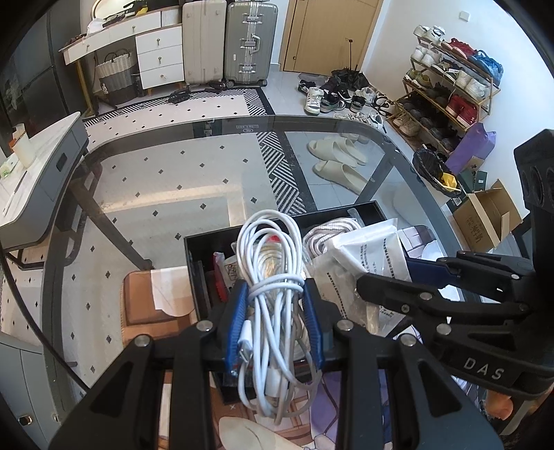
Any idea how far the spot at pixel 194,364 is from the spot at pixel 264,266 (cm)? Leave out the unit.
8.1
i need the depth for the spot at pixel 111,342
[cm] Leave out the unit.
45.8
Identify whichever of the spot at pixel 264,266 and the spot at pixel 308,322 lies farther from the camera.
spot at pixel 264,266
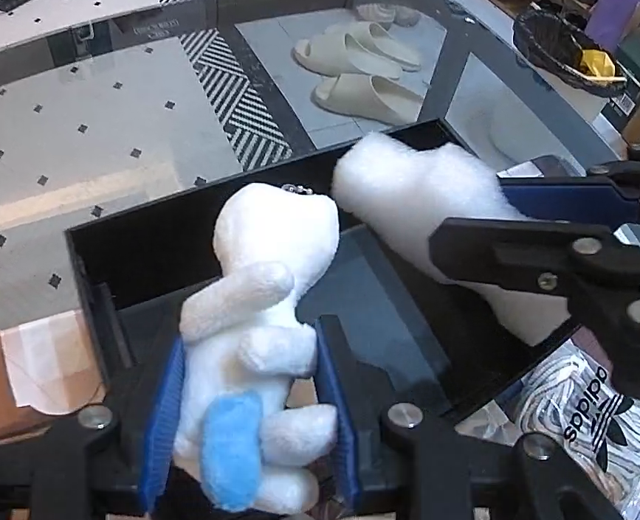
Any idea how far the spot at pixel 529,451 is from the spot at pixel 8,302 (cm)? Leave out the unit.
76.3
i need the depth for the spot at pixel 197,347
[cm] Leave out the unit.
10.7
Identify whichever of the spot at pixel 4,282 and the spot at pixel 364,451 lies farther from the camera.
spot at pixel 4,282
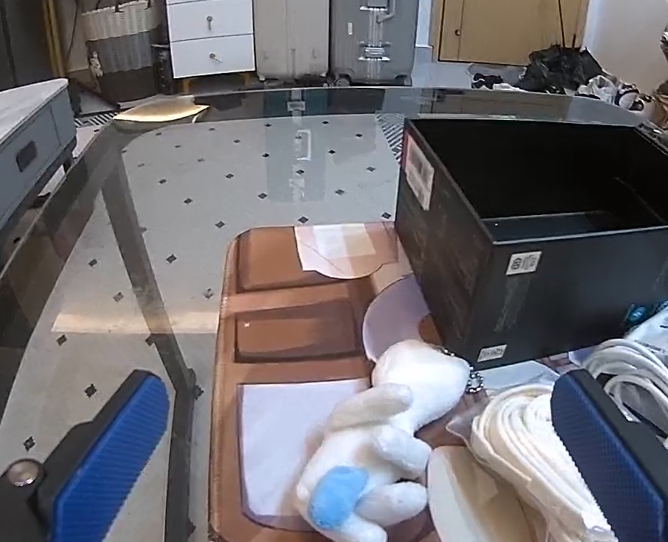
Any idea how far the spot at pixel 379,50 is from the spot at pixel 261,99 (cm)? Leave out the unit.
134.1
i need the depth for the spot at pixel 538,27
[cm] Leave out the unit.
202.0
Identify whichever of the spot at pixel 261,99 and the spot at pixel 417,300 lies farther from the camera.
spot at pixel 261,99
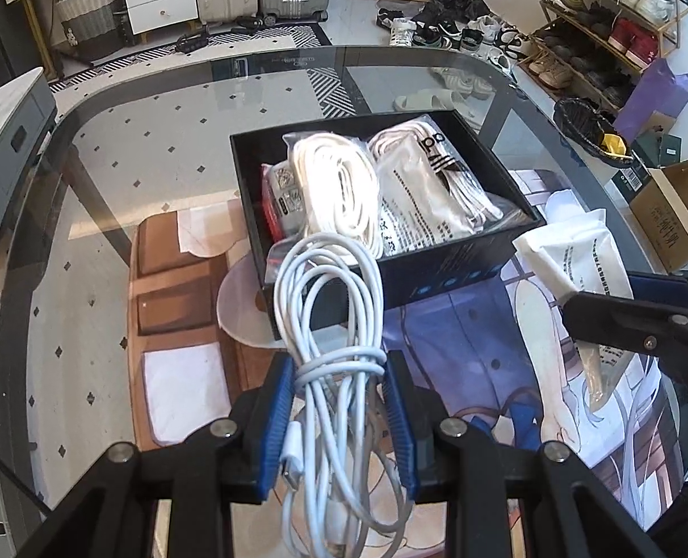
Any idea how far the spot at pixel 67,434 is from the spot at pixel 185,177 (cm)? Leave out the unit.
68.2
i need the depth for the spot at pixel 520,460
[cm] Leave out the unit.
6.9
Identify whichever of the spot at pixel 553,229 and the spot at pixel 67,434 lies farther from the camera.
spot at pixel 67,434
